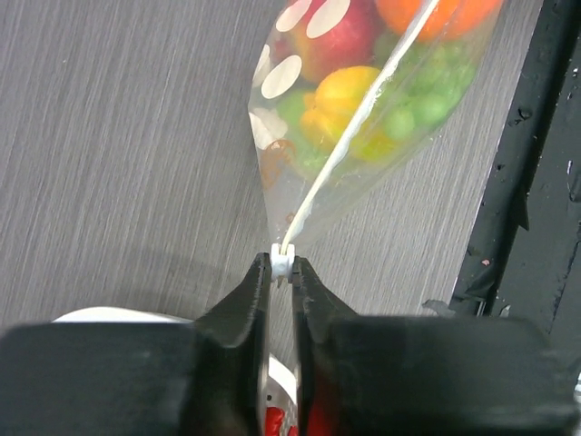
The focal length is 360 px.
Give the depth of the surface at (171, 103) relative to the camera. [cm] 35.0 centimeters
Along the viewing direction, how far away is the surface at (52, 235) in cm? 35.4 centimeters
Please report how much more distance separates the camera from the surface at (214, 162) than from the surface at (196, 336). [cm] 31.0 centimeters
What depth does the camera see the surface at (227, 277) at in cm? 35.3 centimeters
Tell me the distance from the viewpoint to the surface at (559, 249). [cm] 34.7 centimeters
